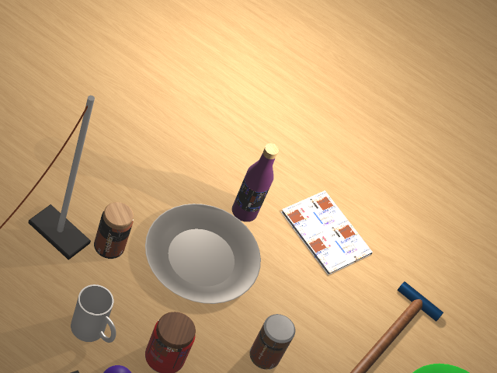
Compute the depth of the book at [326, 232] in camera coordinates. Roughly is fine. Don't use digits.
nine feet
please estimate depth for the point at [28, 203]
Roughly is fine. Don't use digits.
nine feet
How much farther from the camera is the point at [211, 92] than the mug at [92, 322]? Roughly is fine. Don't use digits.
two feet
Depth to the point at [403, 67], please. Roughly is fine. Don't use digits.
ten feet
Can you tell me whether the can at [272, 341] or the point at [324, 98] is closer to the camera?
the can at [272, 341]
